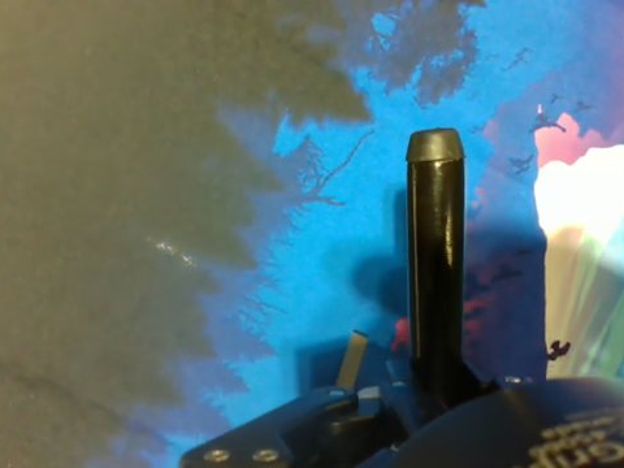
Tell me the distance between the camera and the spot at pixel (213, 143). About 331 mm
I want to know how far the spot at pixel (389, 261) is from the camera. About 338 mm
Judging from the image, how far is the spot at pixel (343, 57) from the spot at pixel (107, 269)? About 178 mm
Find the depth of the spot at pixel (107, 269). About 322 mm
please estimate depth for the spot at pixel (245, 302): About 329 mm
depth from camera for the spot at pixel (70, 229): About 321 mm
